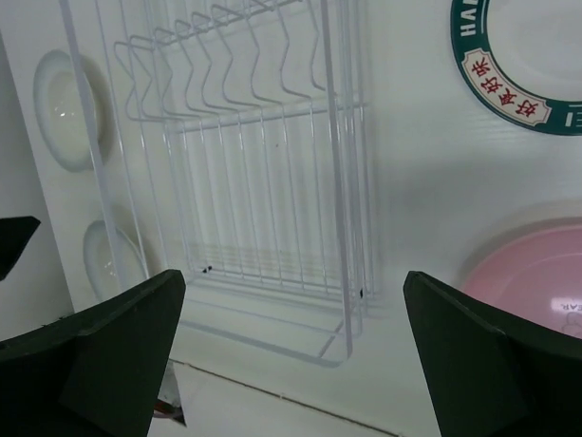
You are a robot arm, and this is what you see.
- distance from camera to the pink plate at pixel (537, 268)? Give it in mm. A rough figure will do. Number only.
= 291
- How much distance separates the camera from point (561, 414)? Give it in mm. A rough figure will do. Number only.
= 60
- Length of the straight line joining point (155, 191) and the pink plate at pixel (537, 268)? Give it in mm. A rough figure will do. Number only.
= 483
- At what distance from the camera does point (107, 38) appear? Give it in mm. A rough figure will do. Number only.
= 535
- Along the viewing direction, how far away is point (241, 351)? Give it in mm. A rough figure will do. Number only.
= 531
